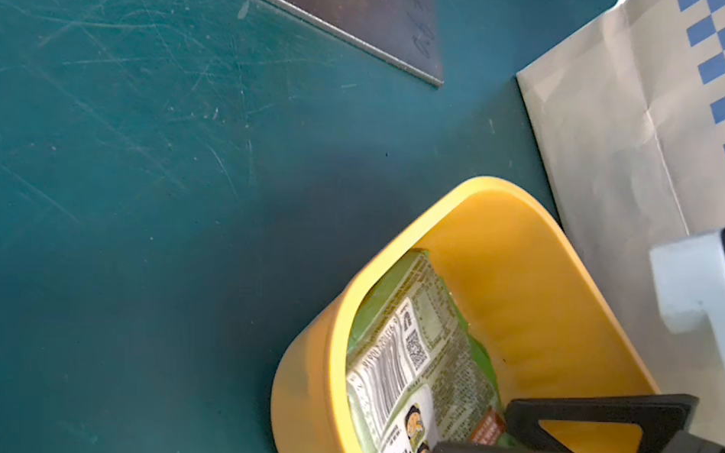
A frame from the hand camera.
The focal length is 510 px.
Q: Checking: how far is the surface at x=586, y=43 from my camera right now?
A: It's roughly 0.369 metres from the lens.
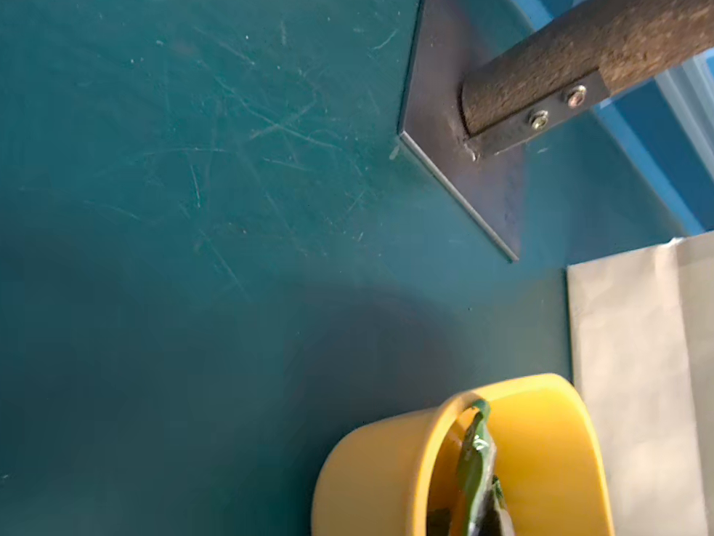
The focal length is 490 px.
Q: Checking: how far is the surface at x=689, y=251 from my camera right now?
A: It's roughly 0.399 metres from the lens.
